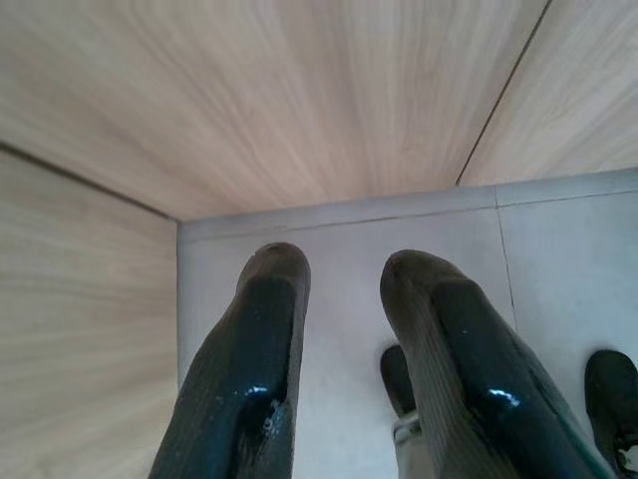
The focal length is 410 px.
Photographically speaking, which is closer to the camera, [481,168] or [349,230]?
[481,168]

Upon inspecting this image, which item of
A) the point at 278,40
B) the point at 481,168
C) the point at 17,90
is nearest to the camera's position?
the point at 278,40

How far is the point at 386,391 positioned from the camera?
2.134ft

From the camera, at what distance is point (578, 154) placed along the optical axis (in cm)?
53.0

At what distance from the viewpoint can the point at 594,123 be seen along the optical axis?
1.424ft

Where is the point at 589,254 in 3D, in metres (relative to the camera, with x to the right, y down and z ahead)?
(0.424, 0.027, 0.635)

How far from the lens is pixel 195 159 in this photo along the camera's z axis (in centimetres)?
45.2

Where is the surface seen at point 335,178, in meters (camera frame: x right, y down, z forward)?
(0.018, -0.082, 0.554)

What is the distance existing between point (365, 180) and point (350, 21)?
1.076ft

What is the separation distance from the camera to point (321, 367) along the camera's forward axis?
2.197ft

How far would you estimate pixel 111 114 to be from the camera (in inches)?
13.38

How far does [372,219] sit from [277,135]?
323 millimetres

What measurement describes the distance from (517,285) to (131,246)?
0.601 m

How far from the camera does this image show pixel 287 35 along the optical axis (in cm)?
26.1

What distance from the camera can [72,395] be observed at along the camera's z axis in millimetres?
460

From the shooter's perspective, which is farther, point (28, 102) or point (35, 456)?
point (35, 456)

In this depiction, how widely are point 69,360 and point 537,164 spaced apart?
2.131ft

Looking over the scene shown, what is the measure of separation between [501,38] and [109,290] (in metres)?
0.525

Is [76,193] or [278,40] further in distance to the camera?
[76,193]

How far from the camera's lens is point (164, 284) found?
2.197 ft

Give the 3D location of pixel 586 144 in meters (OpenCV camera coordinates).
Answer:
(0.326, -0.116, 0.494)

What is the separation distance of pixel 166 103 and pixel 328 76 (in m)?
0.135

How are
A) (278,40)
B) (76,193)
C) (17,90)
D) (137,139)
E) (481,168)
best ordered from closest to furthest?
(278,40) < (17,90) < (137,139) < (76,193) < (481,168)
